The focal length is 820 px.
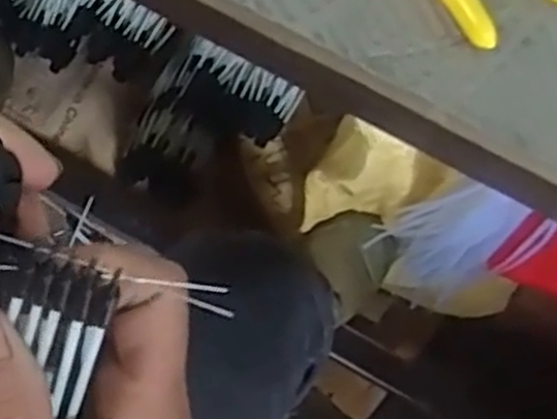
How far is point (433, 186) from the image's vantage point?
84.1 centimetres

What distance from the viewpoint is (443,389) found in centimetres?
109.7

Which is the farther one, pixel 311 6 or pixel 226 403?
pixel 226 403

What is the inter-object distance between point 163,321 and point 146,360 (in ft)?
0.036

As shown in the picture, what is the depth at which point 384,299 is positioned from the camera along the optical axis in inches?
41.18

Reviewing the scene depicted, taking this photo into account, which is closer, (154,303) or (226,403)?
(154,303)

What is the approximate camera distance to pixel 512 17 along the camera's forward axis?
1.044 feet

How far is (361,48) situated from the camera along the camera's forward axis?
303mm

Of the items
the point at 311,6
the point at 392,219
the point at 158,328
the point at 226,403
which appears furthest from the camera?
the point at 392,219

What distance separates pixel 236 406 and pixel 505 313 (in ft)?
2.270

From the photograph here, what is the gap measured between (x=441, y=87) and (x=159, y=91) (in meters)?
0.674

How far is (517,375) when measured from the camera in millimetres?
1082

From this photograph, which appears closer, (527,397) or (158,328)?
(158,328)

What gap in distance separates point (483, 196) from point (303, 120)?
28.1cm

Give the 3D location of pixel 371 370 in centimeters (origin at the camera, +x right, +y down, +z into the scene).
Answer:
(10.3, 18.2, 98.5)

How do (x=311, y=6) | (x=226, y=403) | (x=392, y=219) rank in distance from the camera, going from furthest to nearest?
(x=392, y=219) > (x=226, y=403) > (x=311, y=6)

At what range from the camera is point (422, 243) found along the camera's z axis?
0.821 metres

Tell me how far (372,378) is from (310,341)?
0.528 m

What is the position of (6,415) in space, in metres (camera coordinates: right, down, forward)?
(-0.065, 0.050, 0.196)

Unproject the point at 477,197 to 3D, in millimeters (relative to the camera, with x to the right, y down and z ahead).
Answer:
(166, -12, 732)

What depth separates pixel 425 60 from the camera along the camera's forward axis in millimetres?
307

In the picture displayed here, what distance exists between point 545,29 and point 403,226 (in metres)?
0.525

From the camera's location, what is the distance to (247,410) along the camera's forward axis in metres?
0.470
